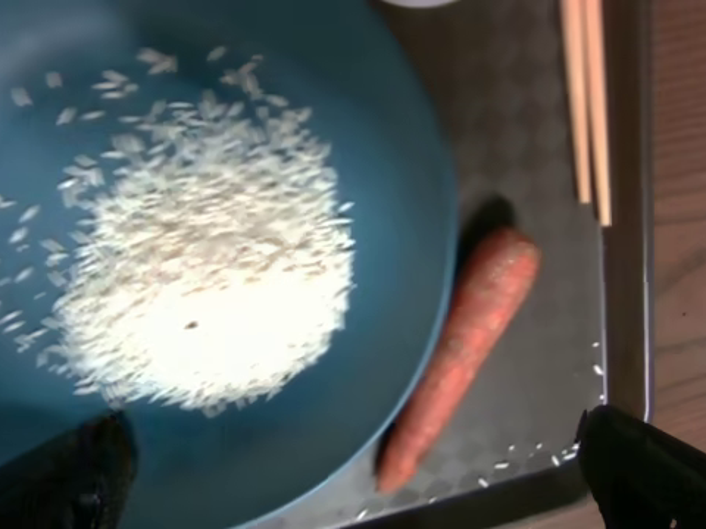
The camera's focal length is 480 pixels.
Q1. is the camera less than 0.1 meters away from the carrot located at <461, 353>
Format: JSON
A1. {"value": false}

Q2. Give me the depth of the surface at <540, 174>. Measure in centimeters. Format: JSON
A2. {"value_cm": 20.1}

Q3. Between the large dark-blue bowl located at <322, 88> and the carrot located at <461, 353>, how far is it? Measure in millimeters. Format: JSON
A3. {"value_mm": 113}

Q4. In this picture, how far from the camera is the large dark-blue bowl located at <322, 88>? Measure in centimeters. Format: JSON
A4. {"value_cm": 16.8}

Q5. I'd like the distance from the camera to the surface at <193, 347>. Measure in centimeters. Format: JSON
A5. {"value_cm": 18.8}

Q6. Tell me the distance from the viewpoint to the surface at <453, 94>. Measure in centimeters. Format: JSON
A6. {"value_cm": 18.7}

